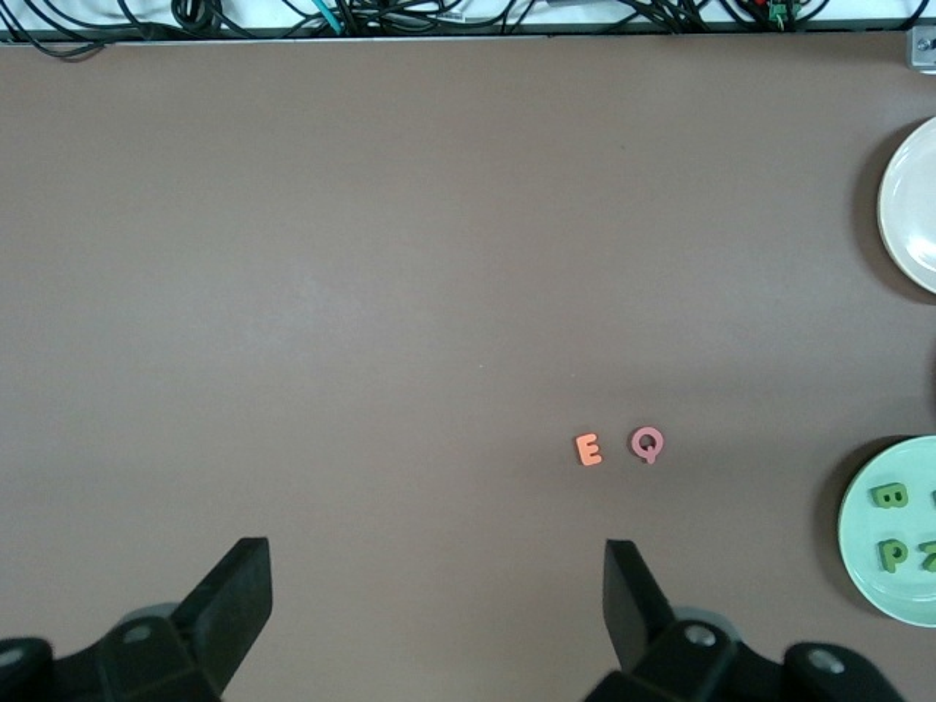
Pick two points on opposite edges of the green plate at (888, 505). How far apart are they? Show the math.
Real size ≈ 17.2 cm
Edges: (887, 449), (887, 613)
Size in pixels = 613 - 449 = 164 px
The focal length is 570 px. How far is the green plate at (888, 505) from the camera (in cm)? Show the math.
Distance from the camera = focal length × real size / size in pixels = 570 × 17.2 / 164 = 59.8 cm
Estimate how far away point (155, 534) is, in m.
0.616
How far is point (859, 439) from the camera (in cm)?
60.5
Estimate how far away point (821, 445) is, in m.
0.605
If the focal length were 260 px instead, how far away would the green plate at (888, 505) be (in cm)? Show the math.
Distance from the camera = focal length × real size / size in pixels = 260 × 17.2 / 164 = 27.3 cm
